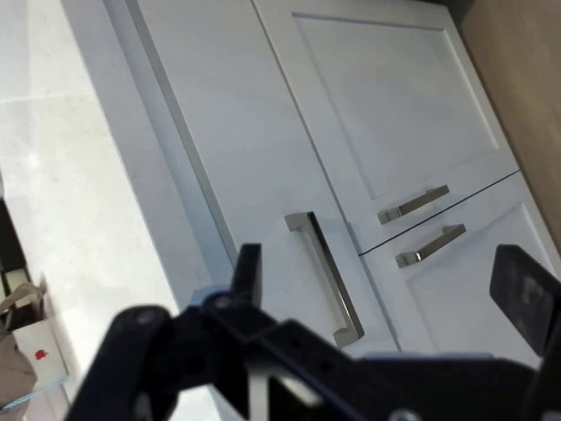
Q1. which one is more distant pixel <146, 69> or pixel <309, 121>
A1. pixel <309, 121>

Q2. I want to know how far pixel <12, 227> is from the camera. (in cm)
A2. 74.1

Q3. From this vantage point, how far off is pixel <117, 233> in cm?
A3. 39.8

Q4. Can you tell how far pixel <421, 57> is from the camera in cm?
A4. 75.9

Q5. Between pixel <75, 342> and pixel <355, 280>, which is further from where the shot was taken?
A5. pixel <75, 342>

